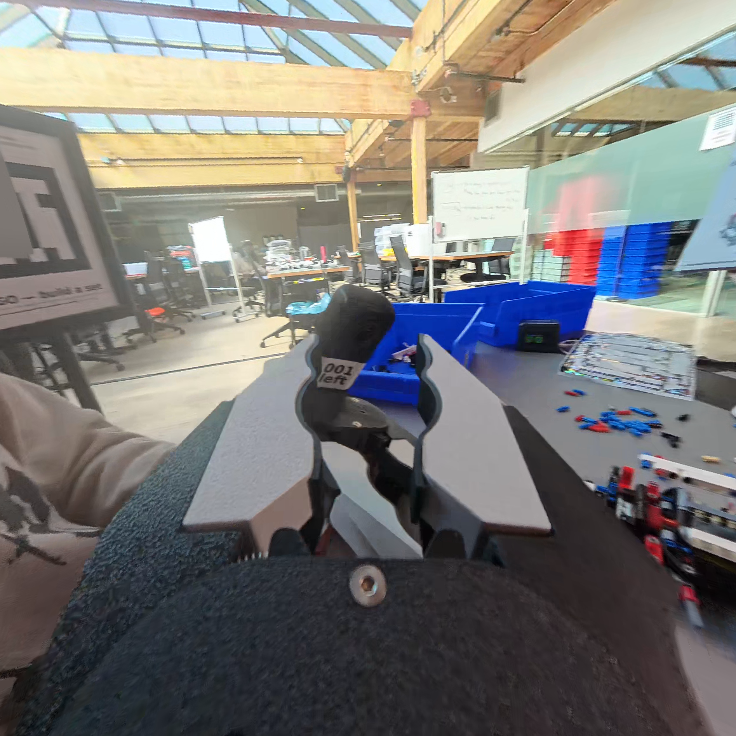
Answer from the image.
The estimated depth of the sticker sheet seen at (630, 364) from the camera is 0.498 m.
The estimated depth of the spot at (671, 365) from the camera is 0.481 m.
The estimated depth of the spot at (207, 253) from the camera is 4.749 m.
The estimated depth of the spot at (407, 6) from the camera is 4.453 m.
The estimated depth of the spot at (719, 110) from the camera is 2.821 m.
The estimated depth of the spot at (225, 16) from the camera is 3.818 m.
